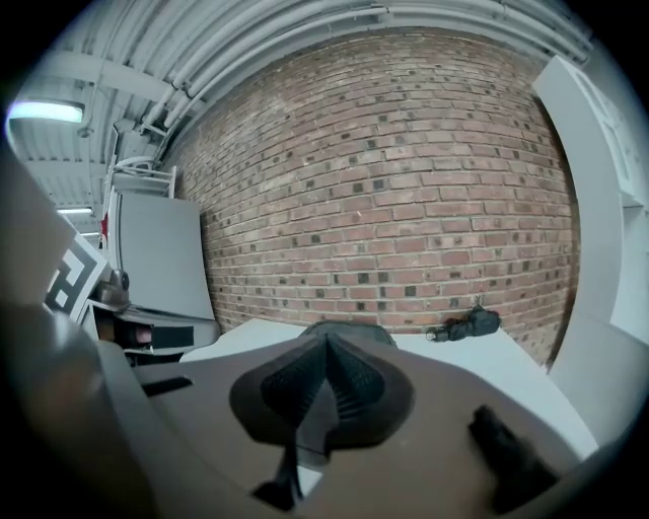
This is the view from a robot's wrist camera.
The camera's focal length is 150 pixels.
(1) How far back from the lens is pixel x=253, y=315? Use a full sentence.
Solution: Looking through the camera, pixel x=253, y=315 is about 0.831 metres away.
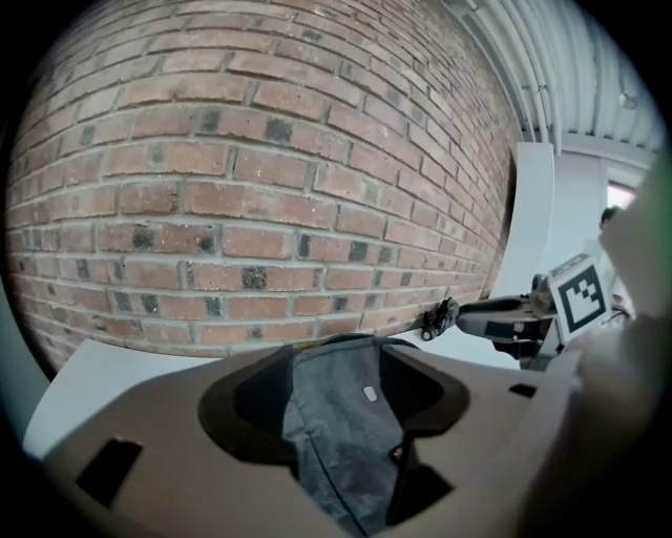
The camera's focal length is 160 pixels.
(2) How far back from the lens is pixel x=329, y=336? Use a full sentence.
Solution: Looking through the camera, pixel x=329, y=336 is about 0.366 metres away.
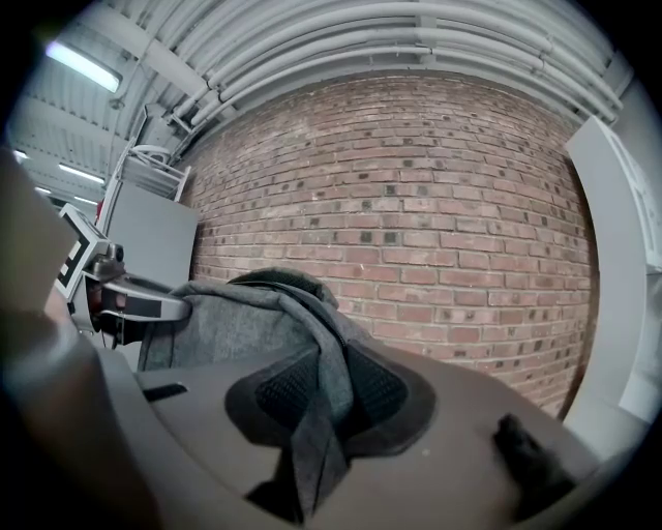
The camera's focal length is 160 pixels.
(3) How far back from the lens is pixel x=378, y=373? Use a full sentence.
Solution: Looking through the camera, pixel x=378, y=373 is about 0.073 metres away.
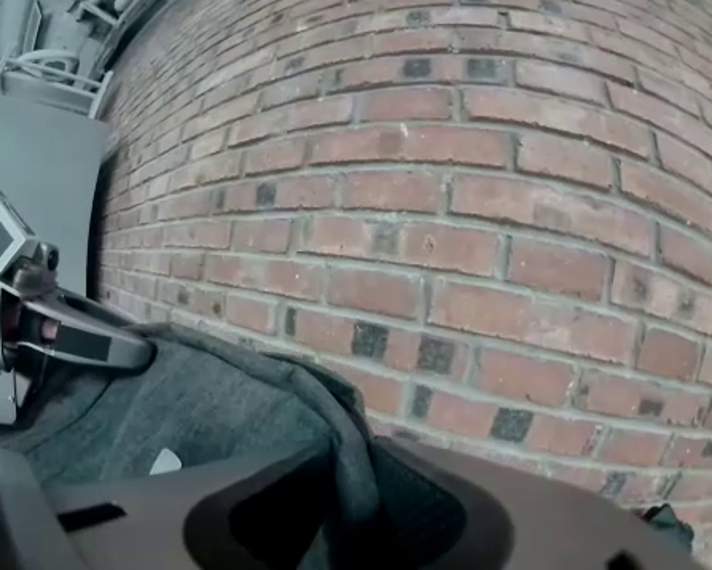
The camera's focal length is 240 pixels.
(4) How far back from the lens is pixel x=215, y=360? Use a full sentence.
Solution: Looking through the camera, pixel x=215, y=360 is about 0.139 metres away.
